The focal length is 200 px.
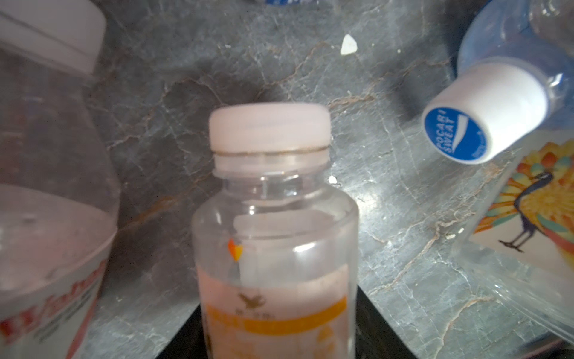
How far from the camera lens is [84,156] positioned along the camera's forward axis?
0.091 m

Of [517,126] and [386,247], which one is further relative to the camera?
[386,247]

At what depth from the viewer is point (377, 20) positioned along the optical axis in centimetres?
10.0

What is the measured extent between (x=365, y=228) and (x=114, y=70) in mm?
144

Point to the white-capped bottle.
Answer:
[273, 217]

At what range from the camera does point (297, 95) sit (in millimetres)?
100

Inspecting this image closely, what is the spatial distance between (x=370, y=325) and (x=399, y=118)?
9.4 centimetres

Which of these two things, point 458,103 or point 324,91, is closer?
point 458,103

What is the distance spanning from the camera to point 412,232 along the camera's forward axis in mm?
125

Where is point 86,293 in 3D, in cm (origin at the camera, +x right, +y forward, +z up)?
(-7.3, 7.4, -4.0)

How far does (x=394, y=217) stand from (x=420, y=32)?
3.70 inches

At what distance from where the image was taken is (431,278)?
0.439 feet

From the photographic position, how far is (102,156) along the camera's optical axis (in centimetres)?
9.2

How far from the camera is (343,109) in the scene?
0.344 feet

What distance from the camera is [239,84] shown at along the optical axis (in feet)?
0.313

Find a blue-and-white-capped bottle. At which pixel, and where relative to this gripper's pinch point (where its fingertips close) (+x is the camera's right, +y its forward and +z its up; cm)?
[484, 114], offset (6.9, -2.5, 7.1)

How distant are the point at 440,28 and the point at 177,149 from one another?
0.478ft

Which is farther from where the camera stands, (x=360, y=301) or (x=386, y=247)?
(x=386, y=247)

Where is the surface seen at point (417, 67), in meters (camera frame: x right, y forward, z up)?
(0.071, 0.107, 0.055)
